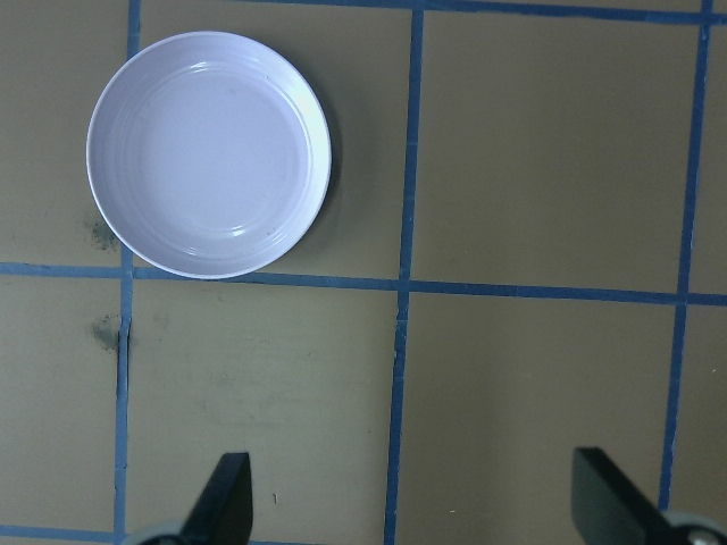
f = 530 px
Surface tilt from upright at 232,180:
90°
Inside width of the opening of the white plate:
18.9 cm
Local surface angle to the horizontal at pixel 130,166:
21°
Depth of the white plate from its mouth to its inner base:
2.2 cm
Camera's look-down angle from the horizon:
87°
